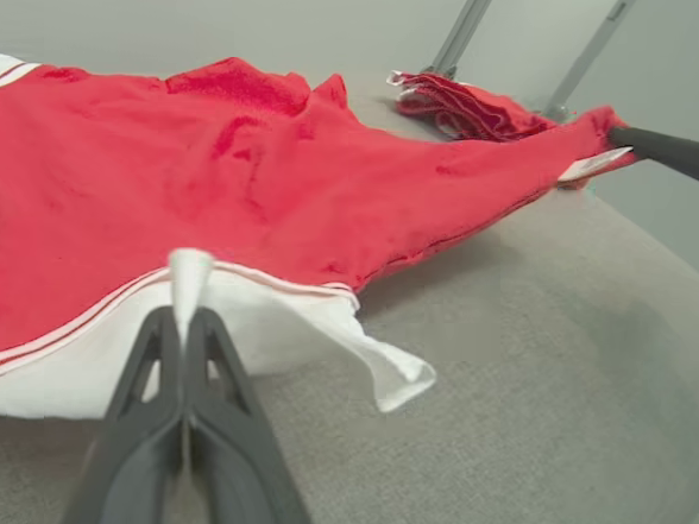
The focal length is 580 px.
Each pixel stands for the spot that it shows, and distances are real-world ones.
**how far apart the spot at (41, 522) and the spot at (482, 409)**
Around 8.9 inches.

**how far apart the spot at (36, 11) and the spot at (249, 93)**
Around 16.5 inches.

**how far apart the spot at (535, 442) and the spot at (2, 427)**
Around 10.3 inches.

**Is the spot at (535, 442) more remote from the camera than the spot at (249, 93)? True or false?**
False.

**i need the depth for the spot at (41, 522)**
Around 6.9 inches.

